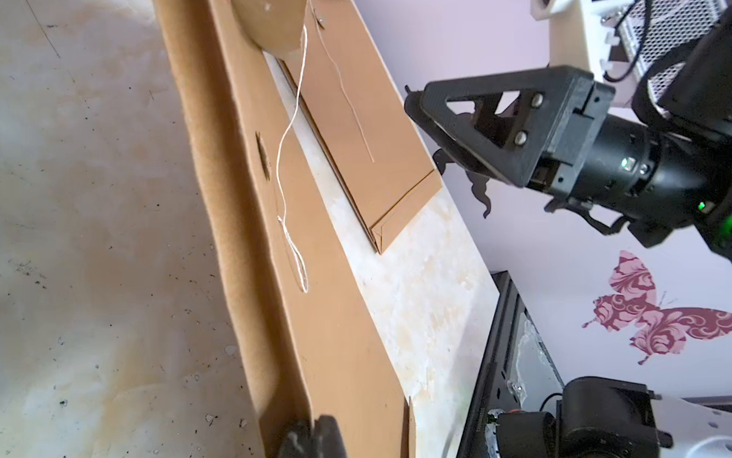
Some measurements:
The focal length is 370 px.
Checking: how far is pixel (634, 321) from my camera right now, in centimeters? 65.0
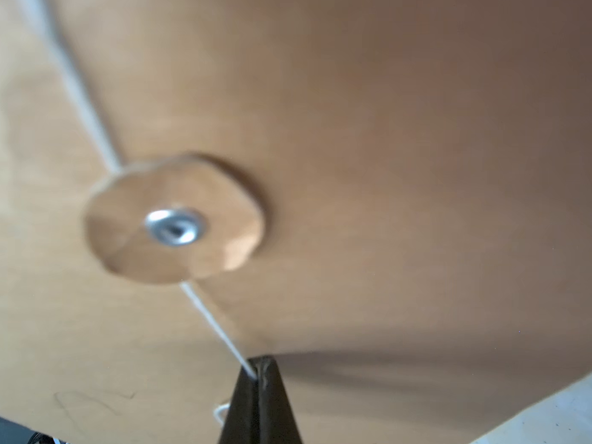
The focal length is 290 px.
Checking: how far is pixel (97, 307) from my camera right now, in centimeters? 6.7
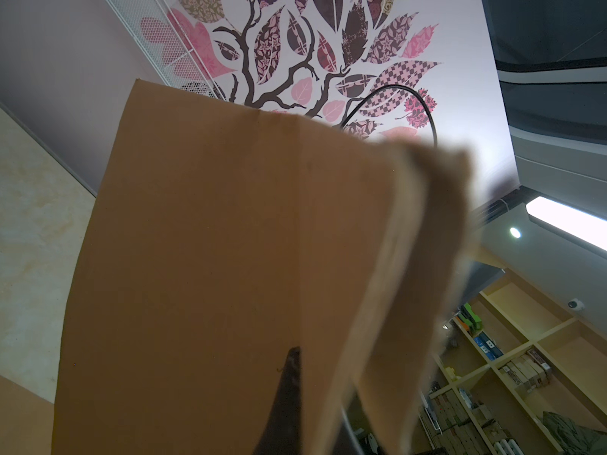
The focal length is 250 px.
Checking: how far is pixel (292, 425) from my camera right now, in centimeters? 6.2
